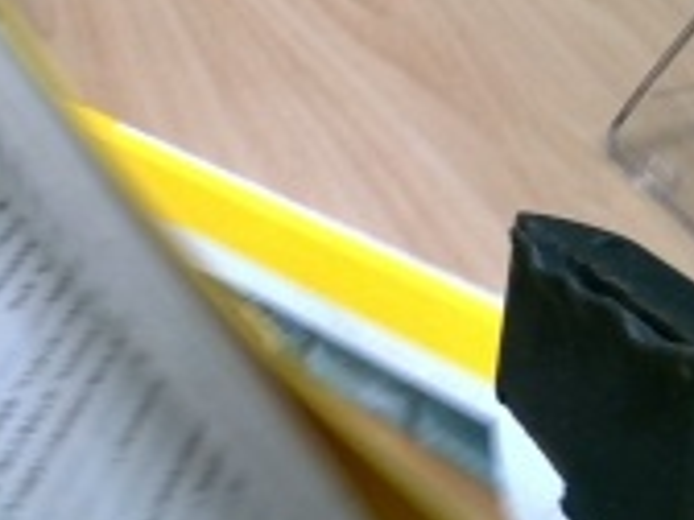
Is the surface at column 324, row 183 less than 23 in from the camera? Yes
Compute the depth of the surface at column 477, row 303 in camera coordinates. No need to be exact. That's 10 in.
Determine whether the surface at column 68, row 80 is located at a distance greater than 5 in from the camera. Yes
